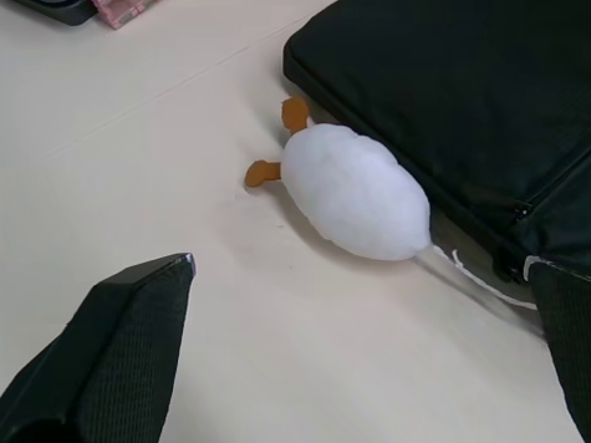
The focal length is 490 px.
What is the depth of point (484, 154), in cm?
26.0
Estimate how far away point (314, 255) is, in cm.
28.0
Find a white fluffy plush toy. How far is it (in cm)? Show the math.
Location: (356, 191)
Edge pixels: (283, 150), (430, 237)
Span in the image = sqrt((430 - 283)^2 + (237 - 150)^2) = 171 px
Actual span: about 9.5 cm
Distance = focal length * actual span / span in the image = 490 * 9.5 / 171 = 27.2 cm
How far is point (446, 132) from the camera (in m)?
0.273
